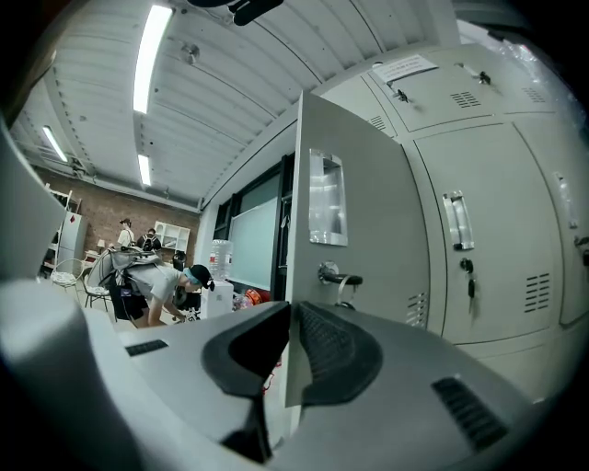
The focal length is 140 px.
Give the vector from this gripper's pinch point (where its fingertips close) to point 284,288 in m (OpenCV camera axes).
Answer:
(-0.097, 0.573, 1.380)

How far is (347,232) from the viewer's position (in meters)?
0.137

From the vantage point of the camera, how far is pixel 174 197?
130.21 inches

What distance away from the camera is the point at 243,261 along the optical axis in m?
2.194

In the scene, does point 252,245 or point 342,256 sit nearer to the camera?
point 342,256

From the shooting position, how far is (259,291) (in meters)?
1.741

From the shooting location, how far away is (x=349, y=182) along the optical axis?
5.79 inches

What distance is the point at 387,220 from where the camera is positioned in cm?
15.8

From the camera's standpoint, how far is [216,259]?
1383mm

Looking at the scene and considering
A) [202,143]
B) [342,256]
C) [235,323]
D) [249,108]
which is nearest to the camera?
[235,323]

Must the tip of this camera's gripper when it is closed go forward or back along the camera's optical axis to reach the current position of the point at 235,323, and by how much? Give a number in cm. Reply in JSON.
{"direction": "back", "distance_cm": 3.9}

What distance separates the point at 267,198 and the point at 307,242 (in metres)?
2.116

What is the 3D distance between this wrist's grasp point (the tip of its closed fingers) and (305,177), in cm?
11.1

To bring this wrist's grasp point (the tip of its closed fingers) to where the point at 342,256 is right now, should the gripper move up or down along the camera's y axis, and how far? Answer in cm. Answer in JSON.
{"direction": "up", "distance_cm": 2.9}

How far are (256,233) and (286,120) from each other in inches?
63.59

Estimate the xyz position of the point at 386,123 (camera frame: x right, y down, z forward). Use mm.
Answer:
(246, -292, 273)

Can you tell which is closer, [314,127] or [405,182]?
[314,127]

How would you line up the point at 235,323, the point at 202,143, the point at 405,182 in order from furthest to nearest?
1. the point at 202,143
2. the point at 405,182
3. the point at 235,323

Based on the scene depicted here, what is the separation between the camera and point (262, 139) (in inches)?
68.29

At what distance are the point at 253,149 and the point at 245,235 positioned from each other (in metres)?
1.400

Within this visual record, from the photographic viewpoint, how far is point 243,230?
2.408m

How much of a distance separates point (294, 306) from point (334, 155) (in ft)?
0.540

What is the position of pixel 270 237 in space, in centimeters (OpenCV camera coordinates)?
(-31.8, 7.0, 181.6)

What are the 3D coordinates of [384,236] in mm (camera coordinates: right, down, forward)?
(111, 5, 154)

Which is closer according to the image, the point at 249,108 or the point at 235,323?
the point at 235,323

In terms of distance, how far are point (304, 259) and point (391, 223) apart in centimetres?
13.1

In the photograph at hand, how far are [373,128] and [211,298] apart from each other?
1.630 meters
